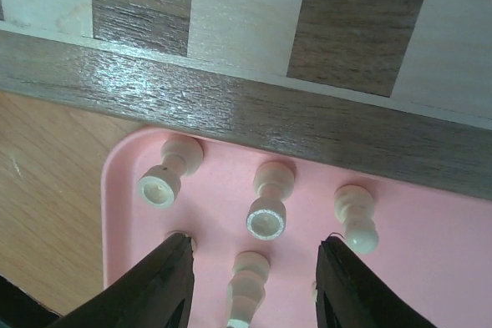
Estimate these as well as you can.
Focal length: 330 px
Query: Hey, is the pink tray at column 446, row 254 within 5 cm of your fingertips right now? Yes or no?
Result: No.
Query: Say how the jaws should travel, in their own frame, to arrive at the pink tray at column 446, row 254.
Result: 8.0 cm to the right, 3.2 cm down, 3.2 cm forward.
